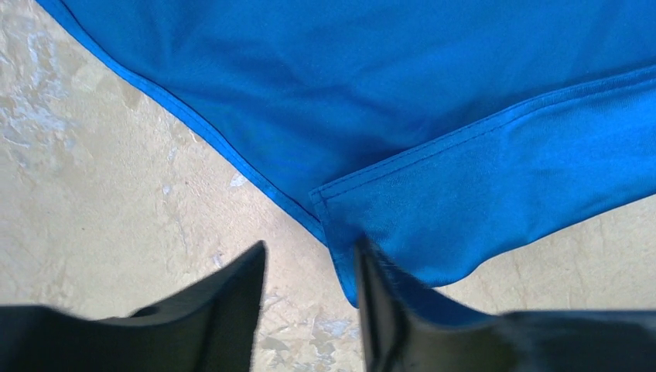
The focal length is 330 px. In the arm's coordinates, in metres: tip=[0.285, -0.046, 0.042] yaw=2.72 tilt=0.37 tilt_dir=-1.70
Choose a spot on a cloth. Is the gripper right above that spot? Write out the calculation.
Cloth: at (438, 124)
Where the gripper would land: (318, 233)
Offset right in the image ≈ 0.052 m
Offset up in the image ≈ 0.047 m
Image right, in the arm's axes = (cos(yaw), sin(yaw)) = (cos(2.72), sin(2.72)) = (-0.912, 0.409)
Image up, in the arm's axes = (-sin(yaw), cos(yaw)) = (-0.409, -0.912)
Move = offset right × image right + offset up × image up = 0.052 × (-0.912, 0.409) + 0.047 × (-0.409, -0.912) = (-0.067, -0.022) m
Goal = tip + move = (0.285, -0.046) + (-0.067, -0.022) = (0.218, -0.068) m
Length of the move = √((-0.067)² + (-0.022)²) = 0.071 m
Lined up (within 0.02 m)? 0.071 ≥ 0.02, so no
